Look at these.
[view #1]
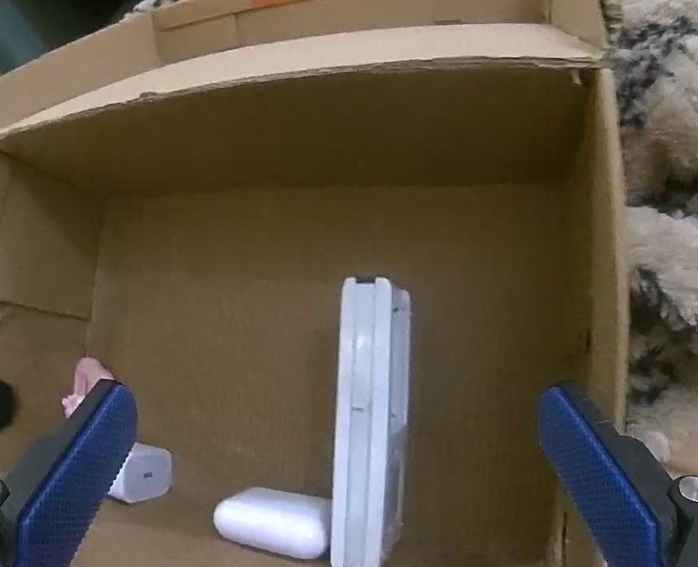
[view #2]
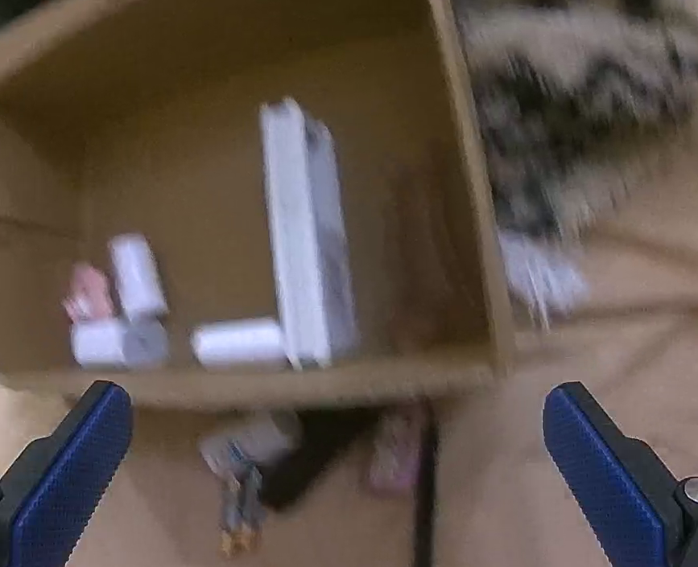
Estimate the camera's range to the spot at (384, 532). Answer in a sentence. The estimated depth of the spot at (384, 532) from the camera is 20.9 centimetres.
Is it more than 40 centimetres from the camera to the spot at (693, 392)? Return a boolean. false
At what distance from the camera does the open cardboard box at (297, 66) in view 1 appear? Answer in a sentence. The distance between the lens and the open cardboard box at (297, 66) in view 1 is 15.0 centimetres.
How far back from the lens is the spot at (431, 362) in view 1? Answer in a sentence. The distance from the camera to the spot at (431, 362) in view 1 is 22.3 centimetres.
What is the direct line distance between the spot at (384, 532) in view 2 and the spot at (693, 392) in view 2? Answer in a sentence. Going straight from the spot at (384, 532) in view 2 to the spot at (693, 392) in view 2 covers 15.4 centimetres.
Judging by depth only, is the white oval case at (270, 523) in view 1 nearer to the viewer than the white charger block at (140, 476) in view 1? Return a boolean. true
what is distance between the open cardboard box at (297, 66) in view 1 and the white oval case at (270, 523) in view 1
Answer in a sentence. The 3D distance between the open cardboard box at (297, 66) in view 1 and the white oval case at (270, 523) in view 1 comes to 18.1 centimetres.
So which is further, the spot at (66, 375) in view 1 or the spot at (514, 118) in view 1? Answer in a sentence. Given the spot at (66, 375) in view 1 and the spot at (514, 118) in view 1, the farther one from the lens is the spot at (66, 375) in view 1.
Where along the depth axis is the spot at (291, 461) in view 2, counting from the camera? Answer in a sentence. Along the camera's viewing axis, the spot at (291, 461) in view 2 is 22.2 centimetres out.
